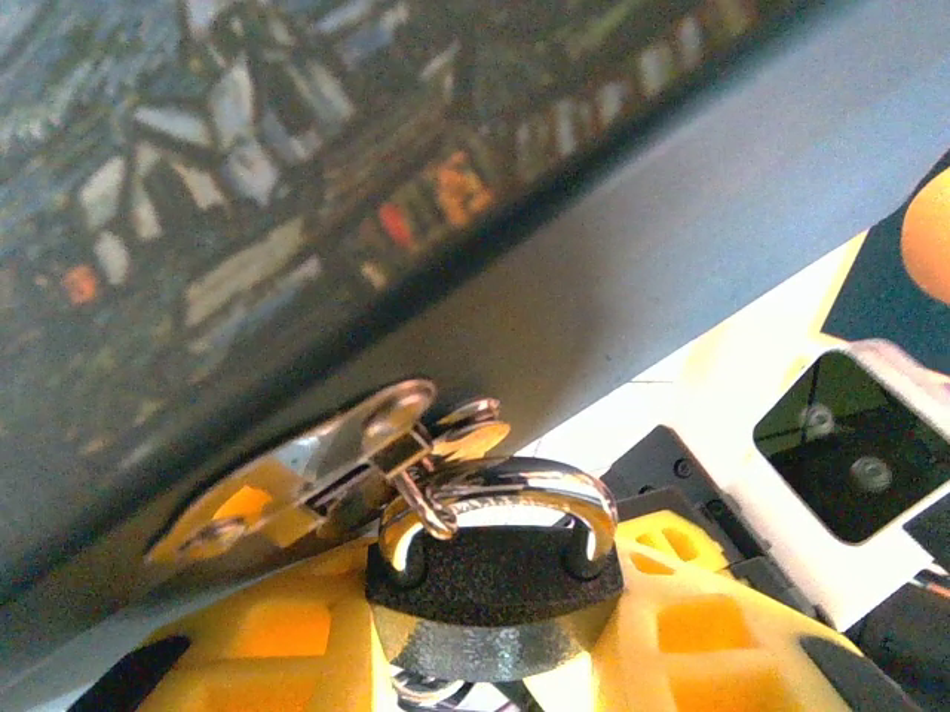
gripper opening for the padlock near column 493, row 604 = 33 mm
